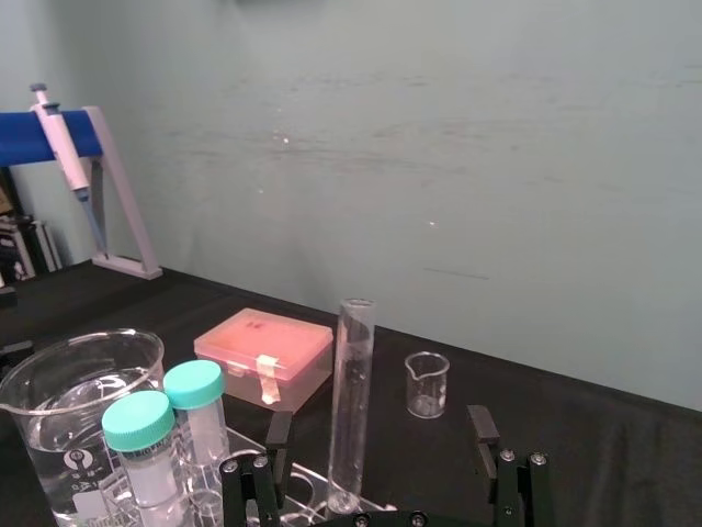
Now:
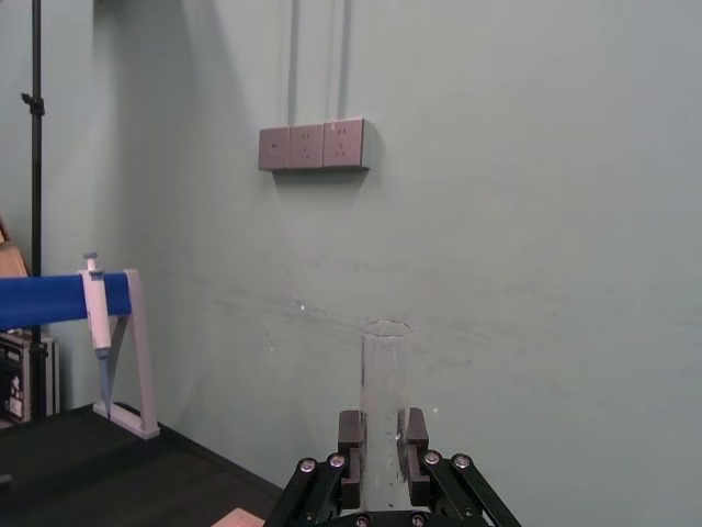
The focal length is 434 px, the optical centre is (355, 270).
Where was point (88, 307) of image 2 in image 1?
[52, 146]
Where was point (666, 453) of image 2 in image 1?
[660, 226]
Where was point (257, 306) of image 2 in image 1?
[238, 148]
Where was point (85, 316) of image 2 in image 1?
[52, 157]
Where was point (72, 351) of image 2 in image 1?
[64, 230]
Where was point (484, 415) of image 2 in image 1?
[481, 220]
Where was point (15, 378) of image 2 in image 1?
[16, 263]
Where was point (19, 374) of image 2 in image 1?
[18, 259]
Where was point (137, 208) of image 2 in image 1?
[87, 59]
